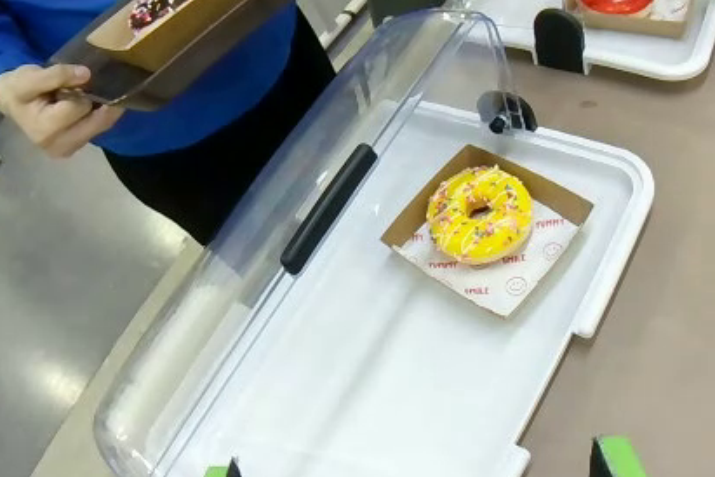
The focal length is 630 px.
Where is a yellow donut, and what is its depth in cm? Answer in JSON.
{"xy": [477, 213], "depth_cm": 54.9}
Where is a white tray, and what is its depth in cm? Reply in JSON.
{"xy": [373, 399], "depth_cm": 51.2}
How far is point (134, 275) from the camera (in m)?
1.989
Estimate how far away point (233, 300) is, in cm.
36.1
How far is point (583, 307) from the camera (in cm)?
47.5
